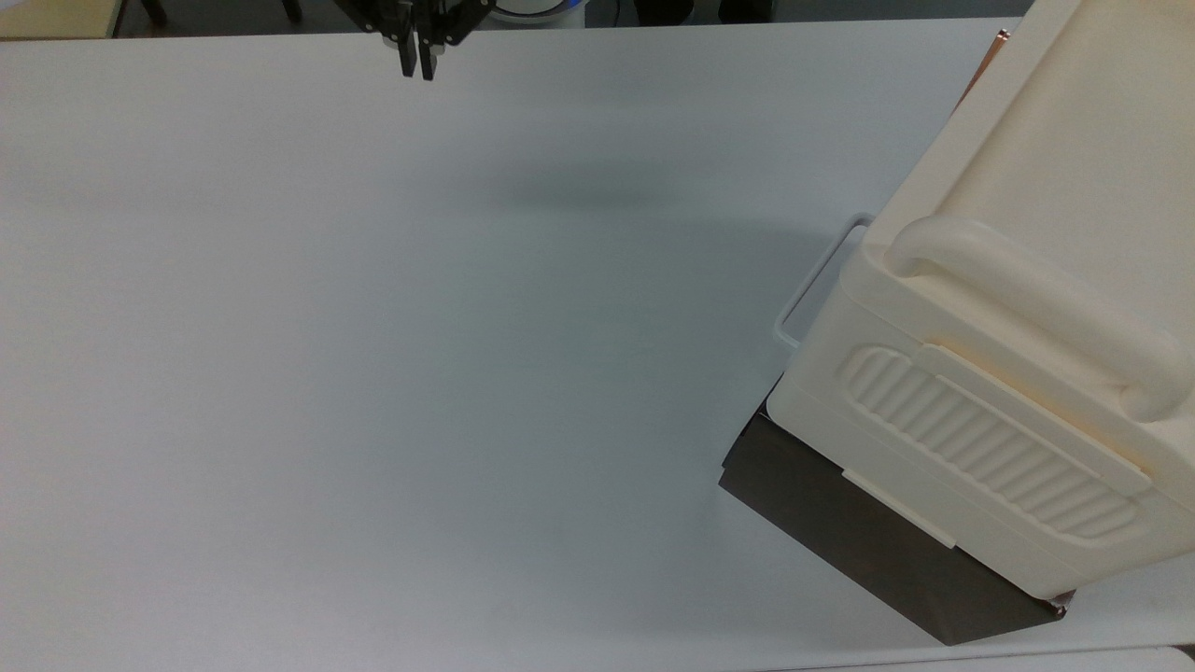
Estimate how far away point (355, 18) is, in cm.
60.9
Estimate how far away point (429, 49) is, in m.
0.635
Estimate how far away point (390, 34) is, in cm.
61.9
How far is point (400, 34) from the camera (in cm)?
61.8
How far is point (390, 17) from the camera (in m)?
0.598
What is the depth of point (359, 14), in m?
0.605
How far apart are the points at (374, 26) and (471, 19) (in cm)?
7.7
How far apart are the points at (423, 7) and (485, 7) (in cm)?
4.4
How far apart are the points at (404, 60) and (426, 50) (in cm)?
2.3
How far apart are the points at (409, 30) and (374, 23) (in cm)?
3.1
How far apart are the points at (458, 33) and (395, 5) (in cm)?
4.8
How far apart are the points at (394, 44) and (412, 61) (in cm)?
2.4
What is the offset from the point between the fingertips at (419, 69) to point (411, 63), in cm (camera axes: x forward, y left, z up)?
-0.8, 0.5, 0.2
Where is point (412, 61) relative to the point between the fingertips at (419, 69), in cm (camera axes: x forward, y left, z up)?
-0.9, 0.4, 0.4
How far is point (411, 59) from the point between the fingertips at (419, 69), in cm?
1.2
